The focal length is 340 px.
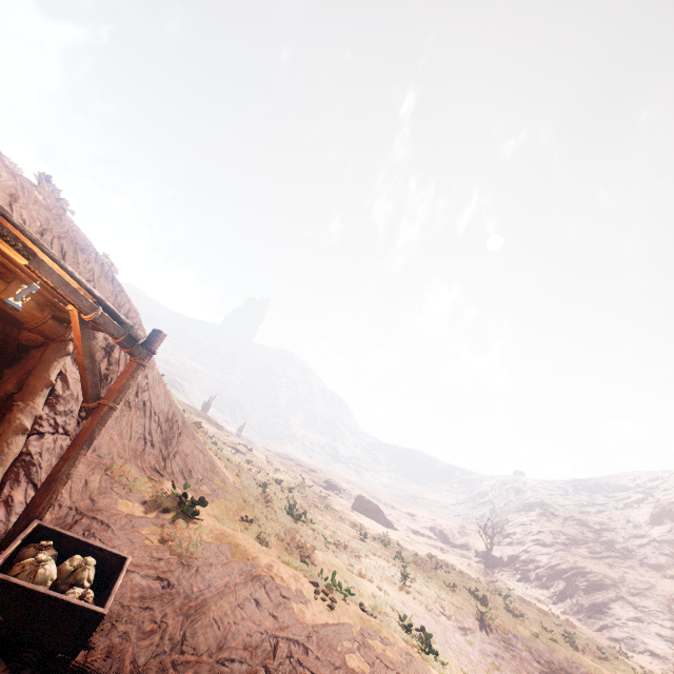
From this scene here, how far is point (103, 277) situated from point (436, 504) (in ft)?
273

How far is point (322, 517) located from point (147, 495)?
71.9 feet

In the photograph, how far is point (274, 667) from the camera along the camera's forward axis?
16.7 feet

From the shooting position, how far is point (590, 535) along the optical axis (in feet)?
173

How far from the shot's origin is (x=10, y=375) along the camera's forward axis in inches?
267

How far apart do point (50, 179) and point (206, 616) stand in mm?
12939

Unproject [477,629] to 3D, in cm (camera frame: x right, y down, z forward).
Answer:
(630, 1310, 1511)

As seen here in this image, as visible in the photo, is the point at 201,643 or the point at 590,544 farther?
the point at 590,544

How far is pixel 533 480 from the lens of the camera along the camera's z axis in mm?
78875

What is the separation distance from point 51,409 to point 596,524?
76.3 meters

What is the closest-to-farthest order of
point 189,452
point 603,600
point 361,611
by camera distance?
point 361,611 → point 189,452 → point 603,600

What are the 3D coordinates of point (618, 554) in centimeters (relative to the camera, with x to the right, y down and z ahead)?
(4007, 3093, 4794)

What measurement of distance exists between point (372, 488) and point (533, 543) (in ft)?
117

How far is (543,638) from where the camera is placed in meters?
16.9

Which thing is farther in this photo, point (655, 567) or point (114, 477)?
point (655, 567)

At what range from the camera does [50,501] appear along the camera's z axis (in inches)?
210

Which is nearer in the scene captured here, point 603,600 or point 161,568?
point 161,568

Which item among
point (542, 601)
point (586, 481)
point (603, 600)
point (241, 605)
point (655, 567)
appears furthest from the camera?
point (586, 481)

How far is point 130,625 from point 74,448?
2.84 metres

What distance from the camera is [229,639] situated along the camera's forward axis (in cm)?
523

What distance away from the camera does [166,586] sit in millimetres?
5762

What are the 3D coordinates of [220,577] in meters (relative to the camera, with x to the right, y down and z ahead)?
(-2.14, 4.42, 6.20)

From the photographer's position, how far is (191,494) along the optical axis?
9555 millimetres
